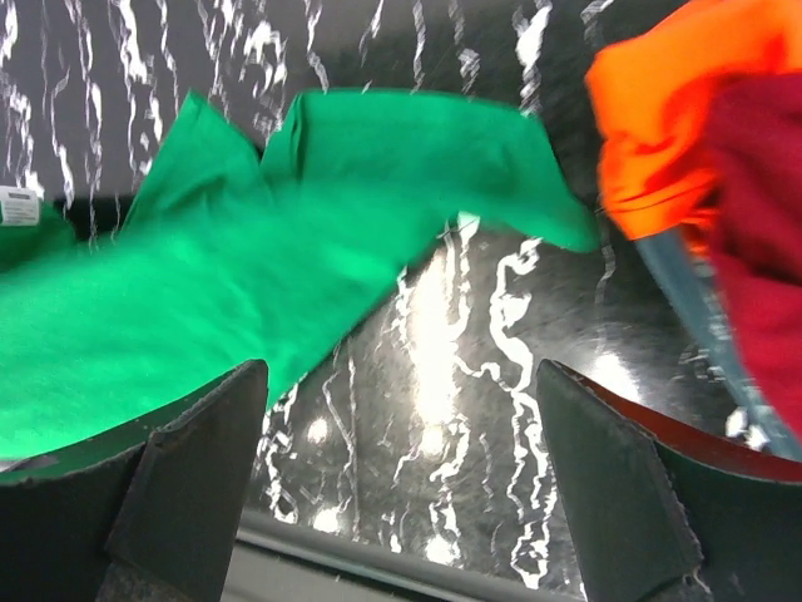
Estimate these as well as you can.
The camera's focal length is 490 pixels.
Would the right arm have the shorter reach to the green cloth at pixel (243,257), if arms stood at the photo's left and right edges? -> no
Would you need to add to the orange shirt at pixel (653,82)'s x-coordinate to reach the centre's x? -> no
